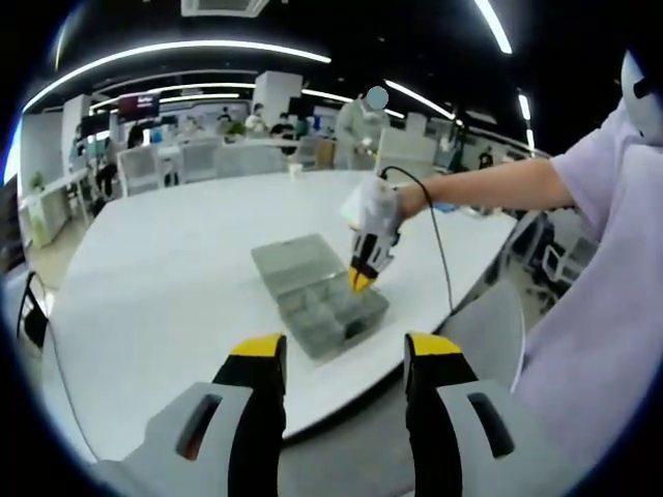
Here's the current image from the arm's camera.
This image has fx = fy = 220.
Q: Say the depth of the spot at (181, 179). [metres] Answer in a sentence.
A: Relative to the camera, the spot at (181, 179) sits at a depth of 1.79 metres.
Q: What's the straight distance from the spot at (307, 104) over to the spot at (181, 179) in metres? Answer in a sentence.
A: The spot at (181, 179) lies at a distance from the spot at (307, 104) of about 2.72 metres.
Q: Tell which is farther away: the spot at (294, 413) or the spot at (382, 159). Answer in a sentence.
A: In this photo, of the spot at (294, 413) and the spot at (382, 159), the more distant one is the spot at (382, 159).
